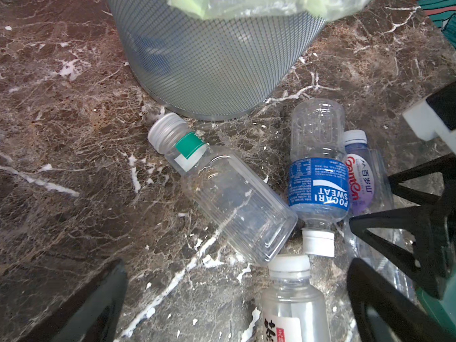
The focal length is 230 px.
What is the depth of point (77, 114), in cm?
25.2
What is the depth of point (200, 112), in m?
0.267
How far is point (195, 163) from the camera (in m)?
0.215
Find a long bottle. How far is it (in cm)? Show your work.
Pixel: (251, 214)
Endpoints: (155, 122), (281, 246)
Size in the image = √((281 − 155)² + (246 − 122)²) = 177 px
Physical size ≈ 16.1 cm
Distance = focal length × physical size ÷ size in the image = 230 × 16.1 ÷ 177 = 20.9 cm
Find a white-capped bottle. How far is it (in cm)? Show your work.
Pixel: (293, 320)
Endpoints: (260, 302), (324, 302)
Size in the image = 324 − 260 = 64 px
Physical size ≈ 5.6 cm
Distance = focal length × physical size ÷ size in the image = 230 × 5.6 ÷ 64 = 20.1 cm
